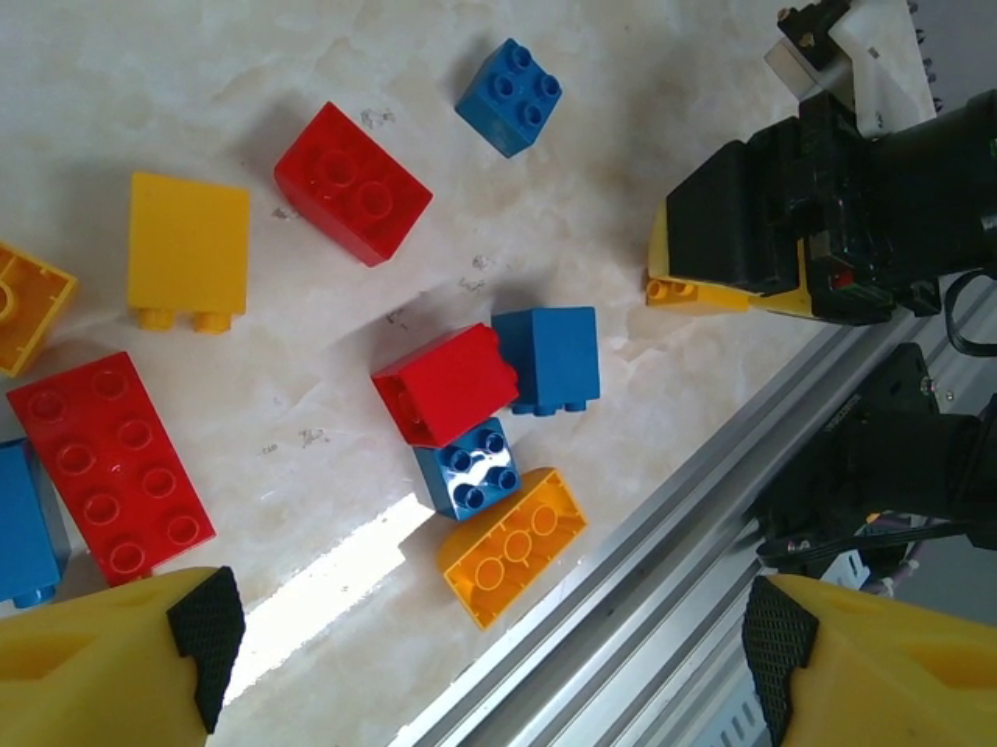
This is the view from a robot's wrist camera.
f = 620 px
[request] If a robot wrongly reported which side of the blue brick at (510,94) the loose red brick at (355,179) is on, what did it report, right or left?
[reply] right
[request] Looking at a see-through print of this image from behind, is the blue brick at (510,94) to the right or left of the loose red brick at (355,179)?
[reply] left
